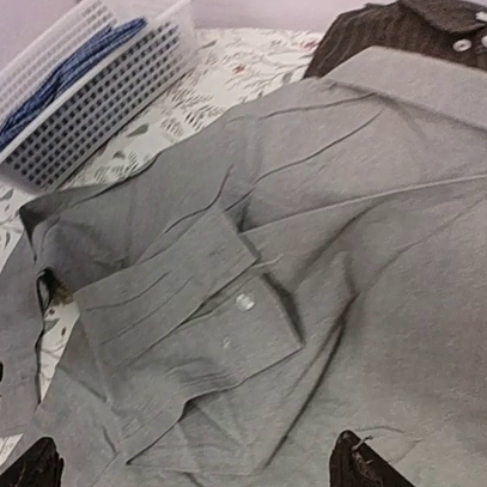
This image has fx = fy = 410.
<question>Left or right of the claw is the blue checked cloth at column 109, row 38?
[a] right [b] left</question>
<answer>[b]</answer>
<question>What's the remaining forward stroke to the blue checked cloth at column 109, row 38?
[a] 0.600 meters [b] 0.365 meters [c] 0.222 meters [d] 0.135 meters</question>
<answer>[b]</answer>
